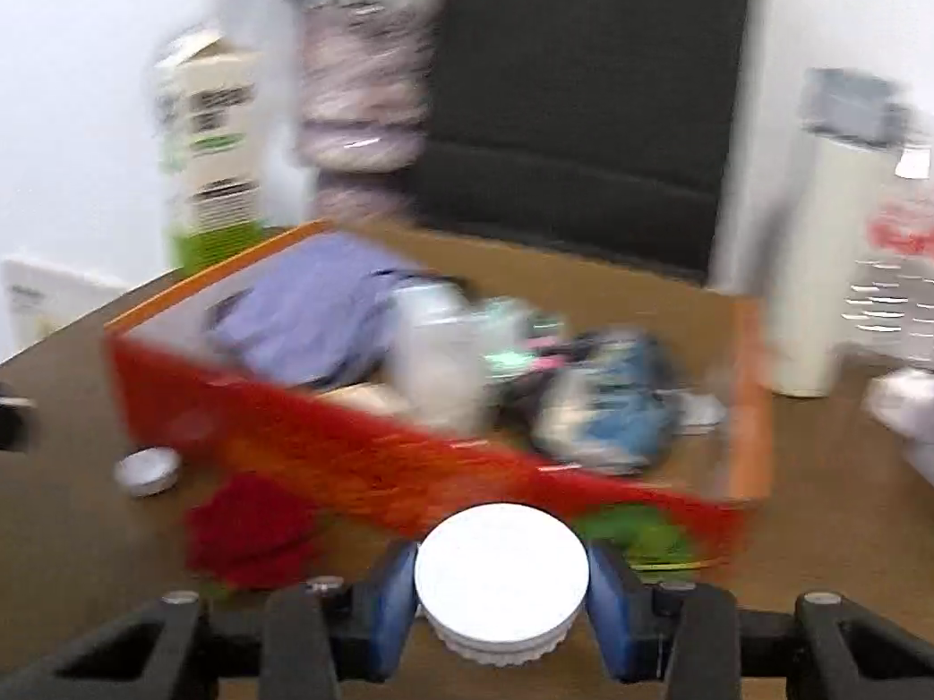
Query: How far away does the orange-rimmed cardboard box sit from the point where this was shot?
Result: 28.0 cm.
Query: Could a parallel gripper set to 5 cm close around the white lid at 501,574? (yes/no)
Result: Yes.
